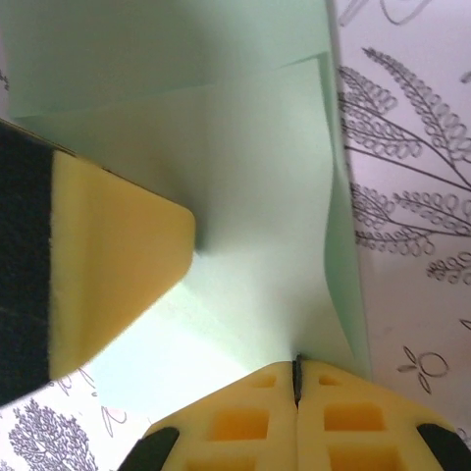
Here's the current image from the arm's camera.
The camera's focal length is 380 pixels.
- Along the gripper's pointing direction, how far is the fingertip plane from the green paper at pixel (237,147)? Give it in millimetres. No need to be exact. Format: JSON
- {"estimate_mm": 18}
- Operator question: how far should I jog the arm left/right and up/down to center on the green paper at pixel (237,147)? Give it in millimetres. No need to be exact. Format: JSON Positive means left and down.
- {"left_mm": 13, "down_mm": -53}
